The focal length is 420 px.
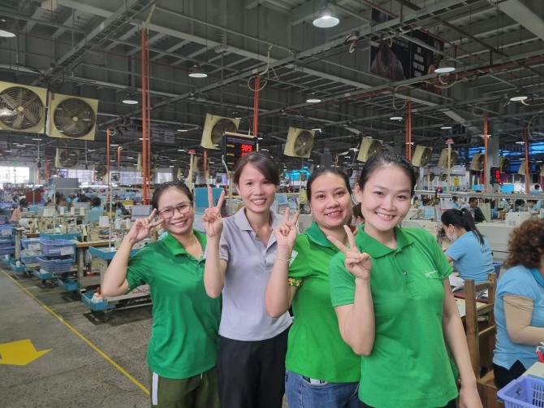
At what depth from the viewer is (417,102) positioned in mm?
12836

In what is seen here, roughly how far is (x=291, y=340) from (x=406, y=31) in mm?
5835

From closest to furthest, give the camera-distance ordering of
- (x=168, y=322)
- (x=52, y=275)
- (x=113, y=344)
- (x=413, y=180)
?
(x=413, y=180)
(x=168, y=322)
(x=113, y=344)
(x=52, y=275)

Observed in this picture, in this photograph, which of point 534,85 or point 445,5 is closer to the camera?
point 445,5

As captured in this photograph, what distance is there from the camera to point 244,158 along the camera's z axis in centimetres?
183

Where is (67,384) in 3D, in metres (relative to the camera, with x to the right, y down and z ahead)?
(-1.79, 1.58, 3.63)

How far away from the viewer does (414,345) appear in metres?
1.28

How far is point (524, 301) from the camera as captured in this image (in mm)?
2096

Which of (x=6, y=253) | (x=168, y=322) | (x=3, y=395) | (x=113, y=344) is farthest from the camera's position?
(x=6, y=253)

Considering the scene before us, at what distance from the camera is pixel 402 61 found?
21.9 ft

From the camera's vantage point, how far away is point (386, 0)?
22.8 feet

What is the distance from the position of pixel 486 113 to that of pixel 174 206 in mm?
13151

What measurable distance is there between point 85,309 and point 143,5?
4.16 meters

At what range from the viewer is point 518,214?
705cm

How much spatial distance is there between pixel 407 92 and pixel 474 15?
14.5 feet

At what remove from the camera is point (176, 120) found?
1493 cm

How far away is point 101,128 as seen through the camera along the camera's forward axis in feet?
53.1

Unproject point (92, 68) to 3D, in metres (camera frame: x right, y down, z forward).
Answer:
(-4.37, -3.30, 10.12)

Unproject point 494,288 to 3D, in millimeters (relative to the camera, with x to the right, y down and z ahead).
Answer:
(1780, 680, 3328)

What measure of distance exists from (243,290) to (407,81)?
789 cm

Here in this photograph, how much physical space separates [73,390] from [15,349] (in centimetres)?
141

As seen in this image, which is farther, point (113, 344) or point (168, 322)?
point (113, 344)
